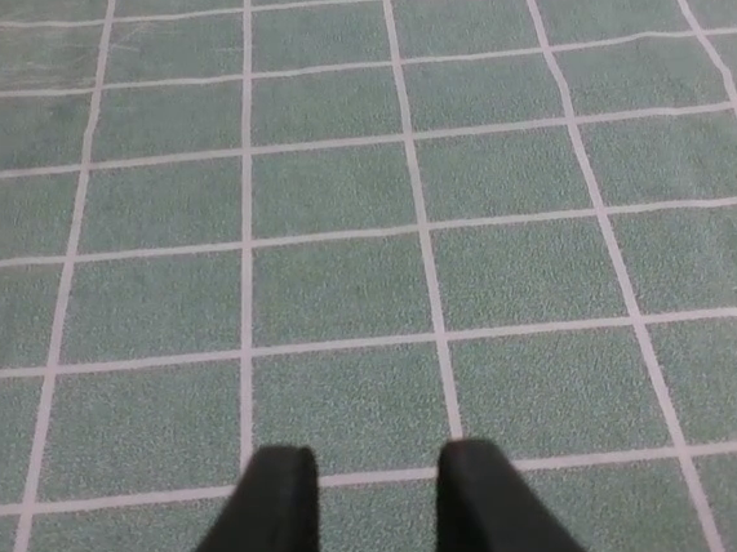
Report the depth value at point (156,452). Report lengths in inches. No need to be exact. Digits only. -> 11
Report the depth value at point (564,61). Report lengths in inches. No need to be exact. Digits only. -> 15
Report the depth value at point (735,310). Report lengths in inches. No need to be exact. Digits only. -> 12
